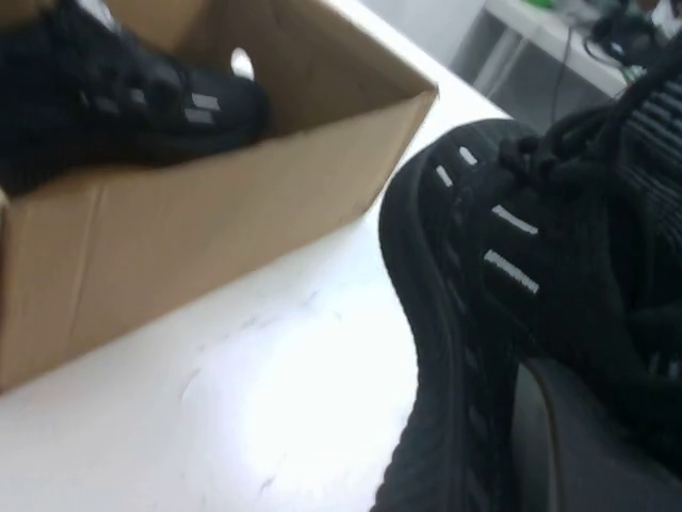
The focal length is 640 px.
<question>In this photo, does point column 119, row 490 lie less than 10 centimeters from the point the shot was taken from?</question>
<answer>no</answer>
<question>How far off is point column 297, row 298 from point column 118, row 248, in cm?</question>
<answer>16.7</answer>
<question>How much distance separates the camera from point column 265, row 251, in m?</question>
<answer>0.409</answer>
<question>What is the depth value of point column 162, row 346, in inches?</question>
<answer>14.3</answer>
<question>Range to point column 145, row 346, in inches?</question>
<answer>14.1</answer>
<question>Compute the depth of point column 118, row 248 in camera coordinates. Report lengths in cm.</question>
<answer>28.3</answer>
